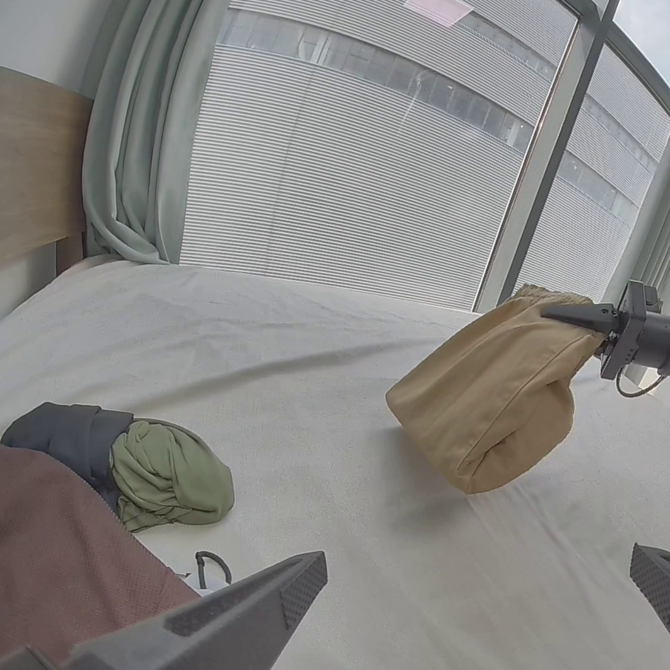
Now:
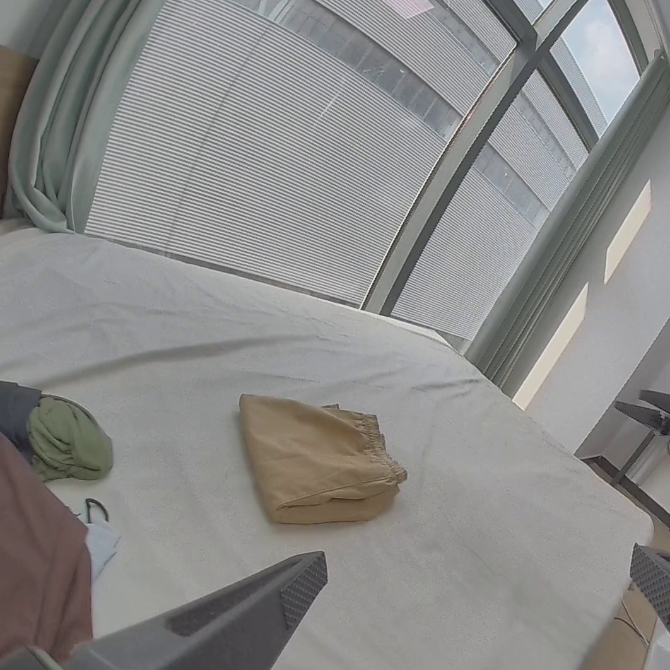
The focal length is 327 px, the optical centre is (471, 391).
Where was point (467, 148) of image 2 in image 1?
[557, 131]
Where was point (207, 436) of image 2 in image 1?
[354, 455]
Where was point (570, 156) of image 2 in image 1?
[656, 129]
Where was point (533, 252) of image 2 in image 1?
[639, 233]
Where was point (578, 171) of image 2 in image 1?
[667, 142]
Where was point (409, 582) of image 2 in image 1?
[632, 619]
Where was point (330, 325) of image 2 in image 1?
[452, 329]
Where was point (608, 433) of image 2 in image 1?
out of view
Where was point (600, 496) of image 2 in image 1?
out of view
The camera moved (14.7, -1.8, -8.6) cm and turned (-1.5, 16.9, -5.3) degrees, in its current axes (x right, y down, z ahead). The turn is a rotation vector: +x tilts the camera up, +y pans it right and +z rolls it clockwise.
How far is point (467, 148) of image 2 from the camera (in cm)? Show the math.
In image 1: (557, 131)
Lens distortion: too large to triangulate
Estimated depth ~ 131.1 cm
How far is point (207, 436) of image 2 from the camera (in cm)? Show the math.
In image 1: (354, 455)
Lens distortion: too large to triangulate
Estimated depth ~ 41.0 cm
